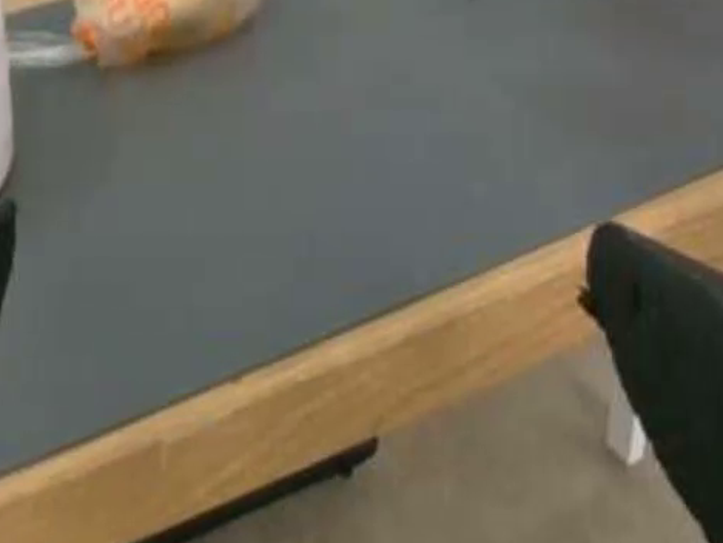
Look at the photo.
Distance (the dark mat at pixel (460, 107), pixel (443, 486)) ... 0.999 metres
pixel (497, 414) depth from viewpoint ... 1.370 metres
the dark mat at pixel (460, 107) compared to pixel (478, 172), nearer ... pixel (478, 172)
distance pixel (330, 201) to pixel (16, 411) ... 0.111 metres
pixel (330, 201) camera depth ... 0.248 metres
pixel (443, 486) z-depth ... 1.245 metres
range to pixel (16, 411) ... 0.182 metres
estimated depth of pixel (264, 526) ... 1.200 metres
